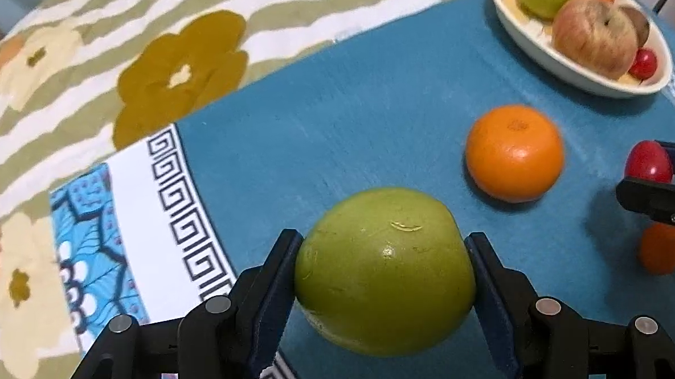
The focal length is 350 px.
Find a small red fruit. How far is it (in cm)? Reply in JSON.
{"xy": [647, 162], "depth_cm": 14.4}
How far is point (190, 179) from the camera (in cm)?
19.8
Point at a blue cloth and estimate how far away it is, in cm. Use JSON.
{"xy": [330, 119], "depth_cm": 23.0}
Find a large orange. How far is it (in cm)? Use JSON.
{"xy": [515, 153], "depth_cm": 17.3}
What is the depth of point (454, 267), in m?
0.089
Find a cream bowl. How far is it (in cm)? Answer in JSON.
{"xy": [507, 14], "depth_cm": 24.7}
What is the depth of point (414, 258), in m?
0.084
